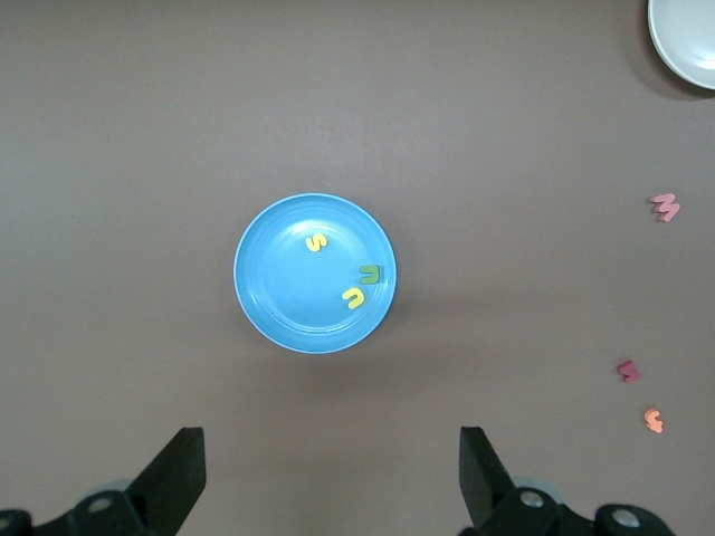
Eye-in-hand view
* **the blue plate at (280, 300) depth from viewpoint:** 0.547 meters
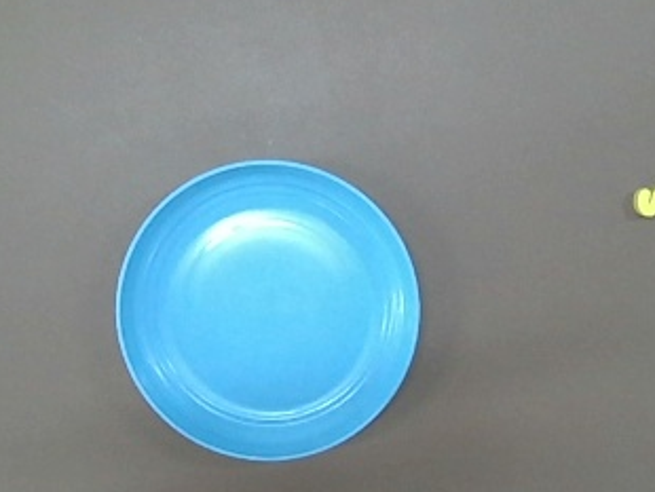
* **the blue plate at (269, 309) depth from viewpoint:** 0.548 meters
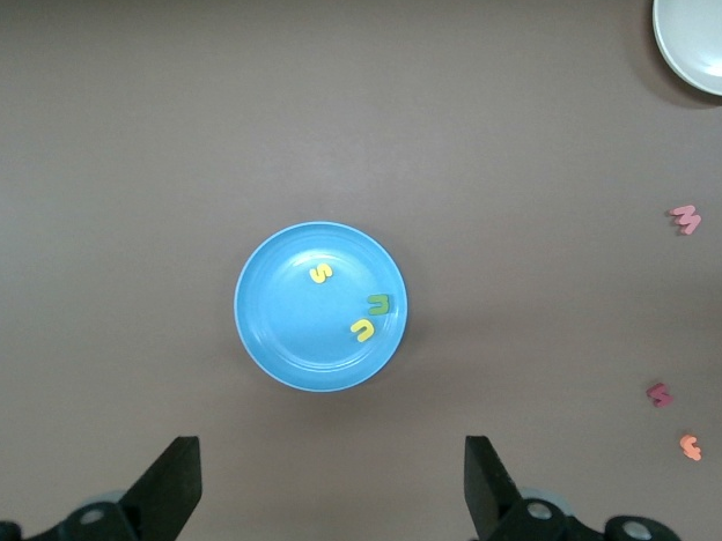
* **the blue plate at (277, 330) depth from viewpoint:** 0.530 meters
